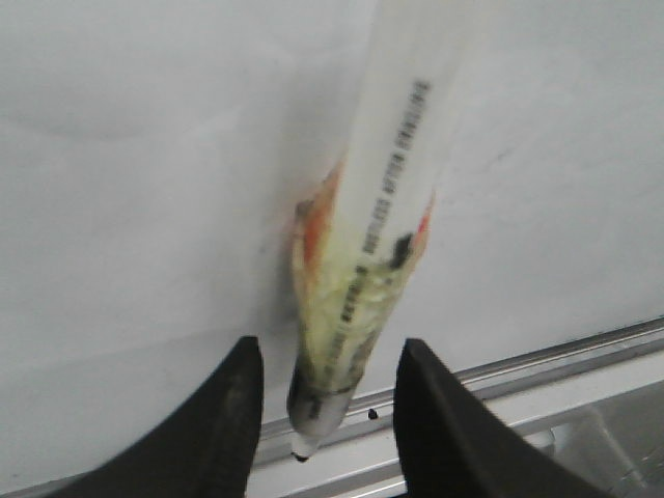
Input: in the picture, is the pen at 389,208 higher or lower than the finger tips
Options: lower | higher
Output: higher
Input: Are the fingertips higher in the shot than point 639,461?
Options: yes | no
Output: yes
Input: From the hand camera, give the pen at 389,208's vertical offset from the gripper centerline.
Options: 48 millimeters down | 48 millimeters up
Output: 48 millimeters up
